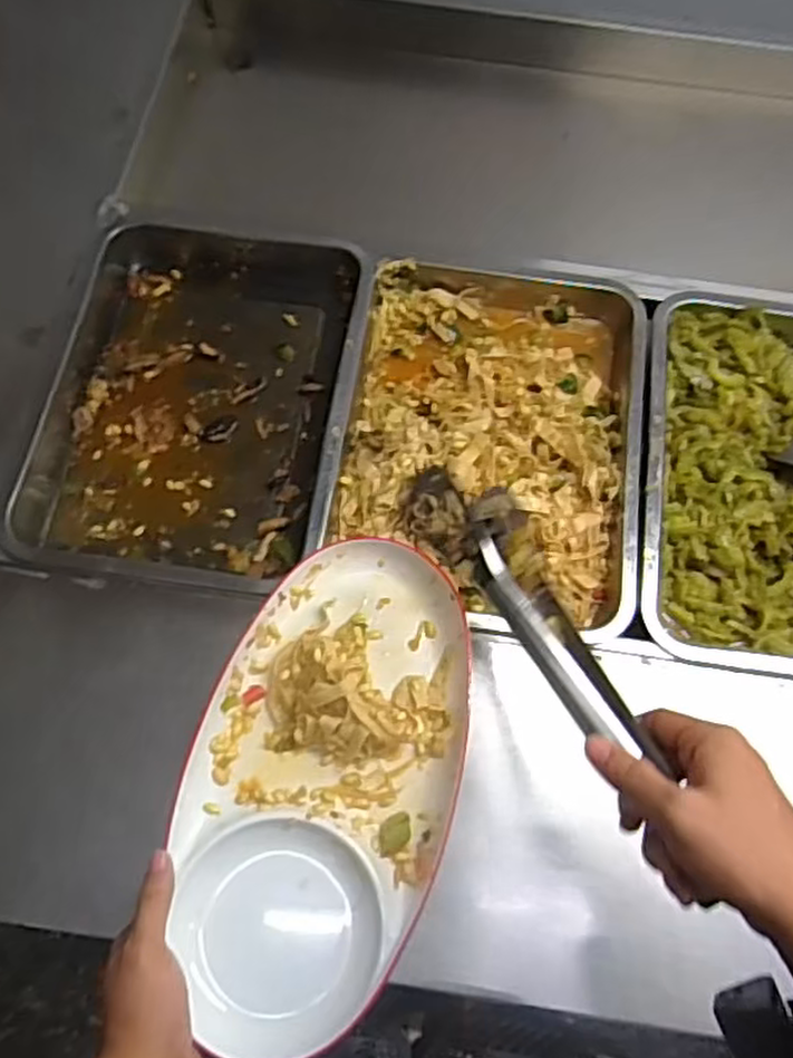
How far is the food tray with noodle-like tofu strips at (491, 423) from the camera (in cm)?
69.7
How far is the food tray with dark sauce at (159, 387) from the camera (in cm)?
71.6
